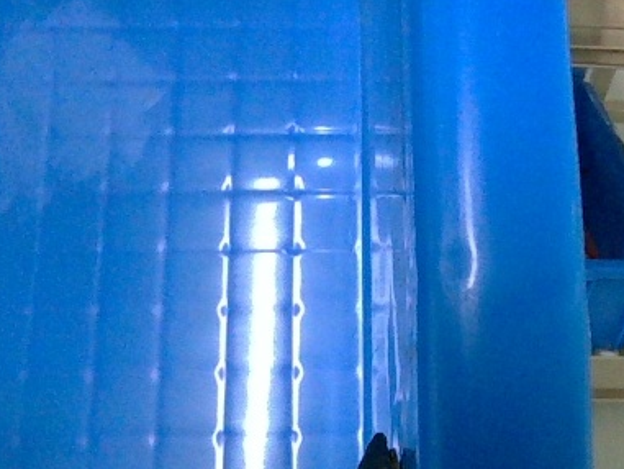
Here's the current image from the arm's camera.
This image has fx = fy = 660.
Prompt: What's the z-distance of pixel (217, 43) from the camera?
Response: The camera is 25.8 cm from pixel (217, 43).

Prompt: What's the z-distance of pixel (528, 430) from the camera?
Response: The camera is 5.9 cm from pixel (528, 430).

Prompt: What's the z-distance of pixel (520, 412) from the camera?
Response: The camera is 5.9 cm from pixel (520, 412).

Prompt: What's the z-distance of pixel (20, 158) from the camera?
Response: The camera is 24.7 cm from pixel (20, 158).

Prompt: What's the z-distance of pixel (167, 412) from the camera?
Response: The camera is 21.4 cm from pixel (167, 412).

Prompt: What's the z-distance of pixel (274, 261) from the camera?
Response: The camera is 22.7 cm from pixel (274, 261).

